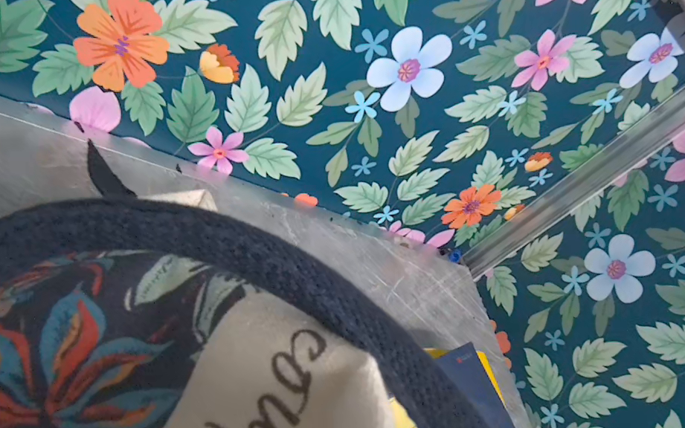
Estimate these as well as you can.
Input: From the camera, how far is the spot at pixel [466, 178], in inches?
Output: 26.1
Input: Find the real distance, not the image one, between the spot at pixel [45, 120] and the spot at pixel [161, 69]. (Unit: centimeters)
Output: 10.6
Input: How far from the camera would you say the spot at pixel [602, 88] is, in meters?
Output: 0.606
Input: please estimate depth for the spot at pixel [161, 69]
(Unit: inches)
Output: 17.8
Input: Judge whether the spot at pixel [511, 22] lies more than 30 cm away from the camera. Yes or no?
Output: yes
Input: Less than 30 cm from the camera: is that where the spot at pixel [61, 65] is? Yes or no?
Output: no
